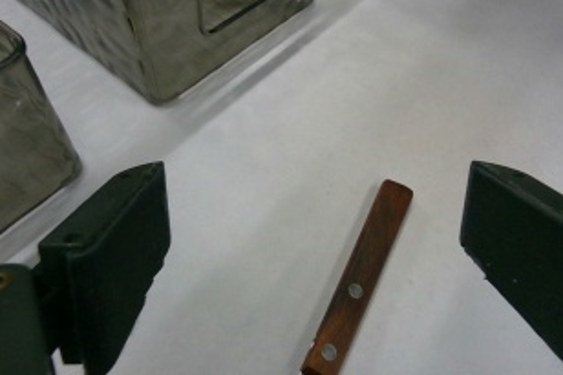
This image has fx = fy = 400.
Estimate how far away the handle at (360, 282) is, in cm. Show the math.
Actual span ≈ 1.4 cm
Endpoints: (343, 275), (373, 288)
Apparent span = sqrt((373 - 343)^2 + (288 - 275)^2) = 33 px
Distance = focal length * actual span / apparent span = 400 * 1.4 / 33 = 17.0 cm
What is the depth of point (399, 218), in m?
0.189
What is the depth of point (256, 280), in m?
0.173
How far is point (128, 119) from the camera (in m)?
0.216
